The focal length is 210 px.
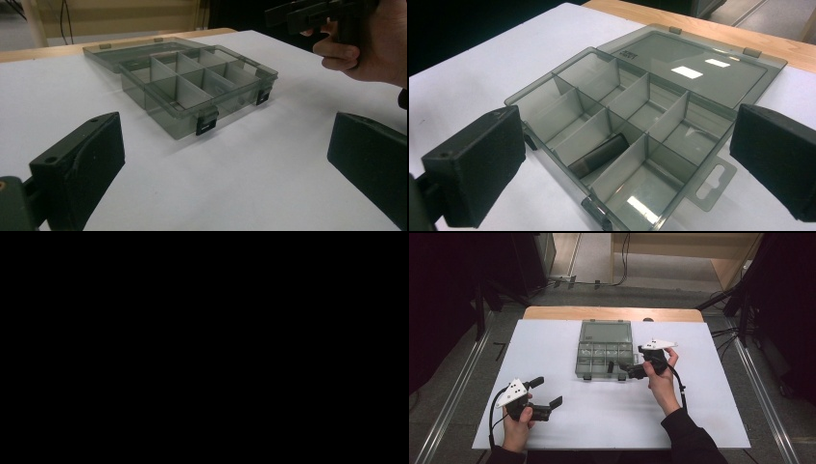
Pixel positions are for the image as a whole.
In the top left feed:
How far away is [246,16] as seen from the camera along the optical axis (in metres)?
1.332

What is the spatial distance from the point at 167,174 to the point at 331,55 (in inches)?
10.99

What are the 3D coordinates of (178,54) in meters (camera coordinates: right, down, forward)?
(-0.038, -0.095, 0.325)

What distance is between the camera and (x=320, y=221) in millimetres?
179

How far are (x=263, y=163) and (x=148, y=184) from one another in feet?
0.390

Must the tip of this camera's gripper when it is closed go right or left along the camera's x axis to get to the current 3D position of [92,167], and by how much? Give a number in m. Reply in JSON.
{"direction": "left", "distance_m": 0.046}

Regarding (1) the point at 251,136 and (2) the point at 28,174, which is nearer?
(2) the point at 28,174

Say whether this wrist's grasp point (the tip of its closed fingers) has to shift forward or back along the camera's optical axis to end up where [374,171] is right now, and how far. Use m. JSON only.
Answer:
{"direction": "back", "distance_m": 0.039}

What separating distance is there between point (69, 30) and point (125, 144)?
146.8cm

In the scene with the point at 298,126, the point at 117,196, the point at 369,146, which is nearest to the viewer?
the point at 369,146

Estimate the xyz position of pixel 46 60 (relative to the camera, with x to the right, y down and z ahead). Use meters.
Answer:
(-0.250, -0.088, 0.330)

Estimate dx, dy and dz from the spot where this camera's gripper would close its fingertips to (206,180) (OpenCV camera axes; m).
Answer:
(-0.007, 0.058, 0.082)

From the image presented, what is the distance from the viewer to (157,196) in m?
0.173

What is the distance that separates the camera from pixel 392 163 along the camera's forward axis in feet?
0.221

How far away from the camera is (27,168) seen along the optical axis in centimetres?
17.4

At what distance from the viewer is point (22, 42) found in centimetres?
193.2

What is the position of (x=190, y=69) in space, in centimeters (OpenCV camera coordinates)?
(-2.0, -7.1, 31.5)

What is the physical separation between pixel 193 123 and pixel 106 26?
1554 millimetres

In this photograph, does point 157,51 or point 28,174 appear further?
point 157,51

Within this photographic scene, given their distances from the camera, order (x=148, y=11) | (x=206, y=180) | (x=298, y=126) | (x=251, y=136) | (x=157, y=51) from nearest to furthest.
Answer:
1. (x=206, y=180)
2. (x=251, y=136)
3. (x=298, y=126)
4. (x=157, y=51)
5. (x=148, y=11)

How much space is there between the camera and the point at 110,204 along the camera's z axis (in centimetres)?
16.2

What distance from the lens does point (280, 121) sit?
0.289 metres

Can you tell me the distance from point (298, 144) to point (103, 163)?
23.8 centimetres

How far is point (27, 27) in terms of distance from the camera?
2238 mm

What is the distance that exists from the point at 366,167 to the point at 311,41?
1.138m

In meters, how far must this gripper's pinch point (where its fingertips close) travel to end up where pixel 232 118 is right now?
0.168

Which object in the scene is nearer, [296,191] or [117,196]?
[117,196]
